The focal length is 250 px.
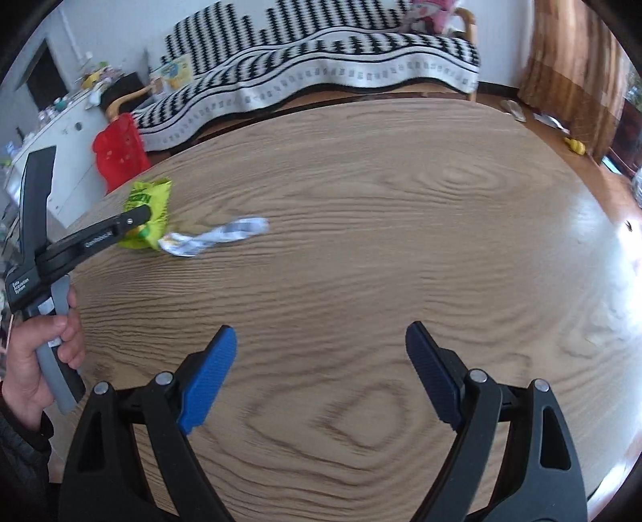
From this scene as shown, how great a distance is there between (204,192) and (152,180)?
0.590 feet

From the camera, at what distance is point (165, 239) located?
0.676 ft

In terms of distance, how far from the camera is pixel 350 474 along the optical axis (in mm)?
98

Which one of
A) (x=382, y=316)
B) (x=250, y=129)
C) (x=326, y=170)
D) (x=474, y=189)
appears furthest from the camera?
(x=250, y=129)

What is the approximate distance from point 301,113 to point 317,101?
0.559m

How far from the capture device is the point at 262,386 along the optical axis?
13.6 centimetres

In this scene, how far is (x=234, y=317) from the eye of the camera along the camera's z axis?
166mm

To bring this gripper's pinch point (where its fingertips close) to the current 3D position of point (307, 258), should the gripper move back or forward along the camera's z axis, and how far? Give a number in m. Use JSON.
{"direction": "forward", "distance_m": 0.052}

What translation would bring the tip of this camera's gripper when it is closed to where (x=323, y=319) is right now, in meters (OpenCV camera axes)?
(-0.001, -0.001, 0.024)

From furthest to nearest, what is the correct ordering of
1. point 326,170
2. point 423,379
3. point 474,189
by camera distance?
point 326,170, point 474,189, point 423,379

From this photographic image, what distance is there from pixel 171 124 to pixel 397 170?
3.288 ft

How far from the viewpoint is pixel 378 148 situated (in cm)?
23.9

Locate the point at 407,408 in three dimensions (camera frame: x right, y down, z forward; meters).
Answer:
(0.047, 0.081, 0.114)

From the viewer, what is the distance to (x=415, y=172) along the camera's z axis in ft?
0.687

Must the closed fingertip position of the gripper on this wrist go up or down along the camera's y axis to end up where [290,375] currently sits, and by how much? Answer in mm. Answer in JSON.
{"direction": "down", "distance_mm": 32}

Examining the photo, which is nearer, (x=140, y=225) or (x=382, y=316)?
(x=382, y=316)

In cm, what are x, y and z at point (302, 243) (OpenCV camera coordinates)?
(-1.5, -1.5, 18.9)

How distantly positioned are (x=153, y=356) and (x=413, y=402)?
19.8 cm

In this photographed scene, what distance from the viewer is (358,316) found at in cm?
15.0

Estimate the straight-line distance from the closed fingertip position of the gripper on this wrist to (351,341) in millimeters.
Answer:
23

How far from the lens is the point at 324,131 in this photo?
0.918 feet

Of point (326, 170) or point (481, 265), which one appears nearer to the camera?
point (481, 265)

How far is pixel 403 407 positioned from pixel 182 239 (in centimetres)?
22.8

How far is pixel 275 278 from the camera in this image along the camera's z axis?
177mm

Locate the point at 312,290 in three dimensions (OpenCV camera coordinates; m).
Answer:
(-0.007, 0.018, 0.166)

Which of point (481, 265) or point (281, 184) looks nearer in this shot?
point (481, 265)

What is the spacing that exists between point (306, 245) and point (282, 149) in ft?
0.511
